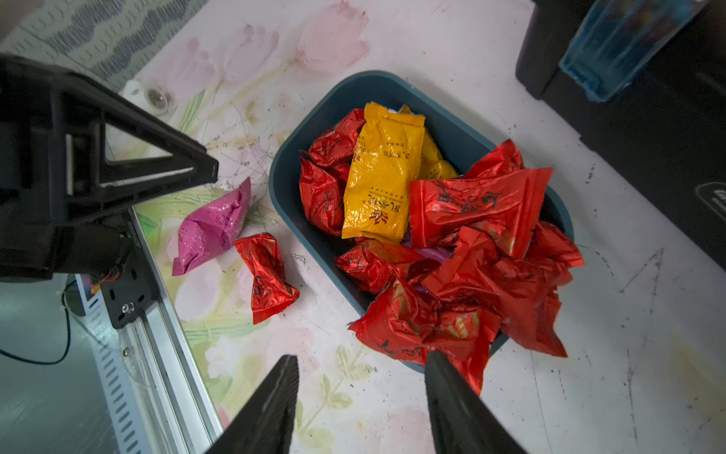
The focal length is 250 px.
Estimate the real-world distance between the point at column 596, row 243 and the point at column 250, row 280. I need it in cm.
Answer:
35.9 cm
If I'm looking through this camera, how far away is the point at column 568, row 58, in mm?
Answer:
193 mm
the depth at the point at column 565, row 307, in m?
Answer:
0.226 m
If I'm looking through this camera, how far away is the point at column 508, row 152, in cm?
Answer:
18.6 cm
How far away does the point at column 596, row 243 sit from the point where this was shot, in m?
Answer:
0.230 m
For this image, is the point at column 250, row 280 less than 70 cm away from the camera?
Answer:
yes
